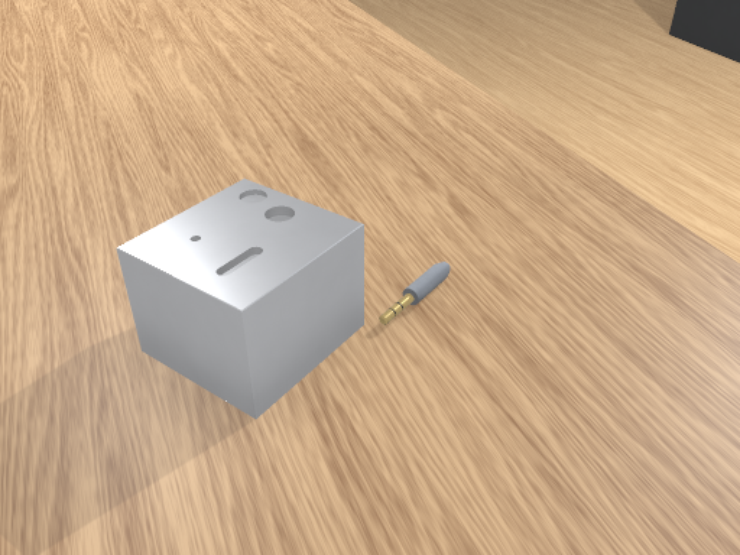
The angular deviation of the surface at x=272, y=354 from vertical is 0°.
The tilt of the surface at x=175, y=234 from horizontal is 0°.
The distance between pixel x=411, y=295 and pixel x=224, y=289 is 13.9 cm.
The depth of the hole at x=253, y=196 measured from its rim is 0.3 cm.
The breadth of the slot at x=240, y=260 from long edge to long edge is 0.8 cm.
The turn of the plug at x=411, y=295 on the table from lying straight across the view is 53°.
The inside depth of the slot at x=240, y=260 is 0.5 cm.
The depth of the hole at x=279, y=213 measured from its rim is 0.6 cm.
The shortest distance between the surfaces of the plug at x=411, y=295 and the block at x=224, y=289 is 0.9 cm.
